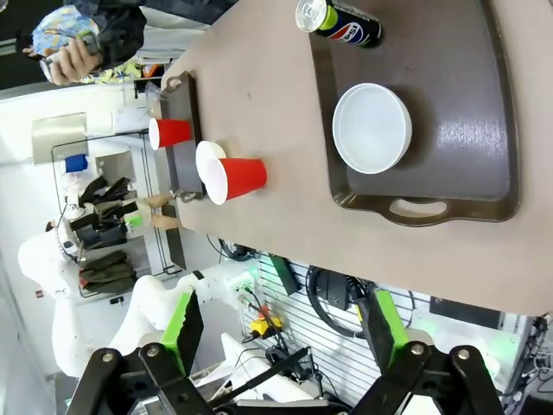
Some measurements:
Operator: Using depth, how far is point (301, 244) from point (368, 136)?
Robot: Around 273 mm.
Operator: Roughly how far is point (361, 334) from point (28, 67) in the actual scene?
Robot: Around 4455 mm.
Operator: Give me the range from the camera to point (28, 67).
Robot: Around 2709 mm.
Operator: Estimate, in the real 3D scene, the distance from point (494, 95) to point (502, 206).
Robot: Around 126 mm.
